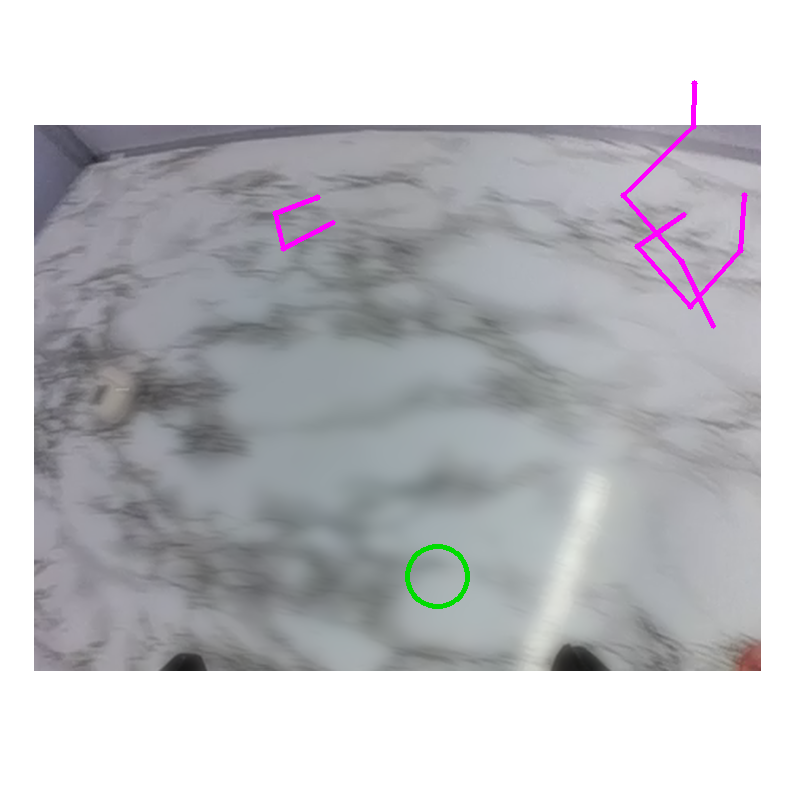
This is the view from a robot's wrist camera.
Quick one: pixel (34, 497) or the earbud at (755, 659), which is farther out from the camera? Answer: pixel (34, 497)
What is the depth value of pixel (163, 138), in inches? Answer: around 25.2 inches
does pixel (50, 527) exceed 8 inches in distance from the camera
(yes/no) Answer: yes
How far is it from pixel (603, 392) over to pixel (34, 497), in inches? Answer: around 18.3 inches
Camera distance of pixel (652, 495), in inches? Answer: around 10.4 inches
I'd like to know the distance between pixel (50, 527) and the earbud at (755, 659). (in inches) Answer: around 19.8 inches
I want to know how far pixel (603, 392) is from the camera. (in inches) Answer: around 11.7 inches
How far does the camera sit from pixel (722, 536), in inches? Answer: around 9.5 inches
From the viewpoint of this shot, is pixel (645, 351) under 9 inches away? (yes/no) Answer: no
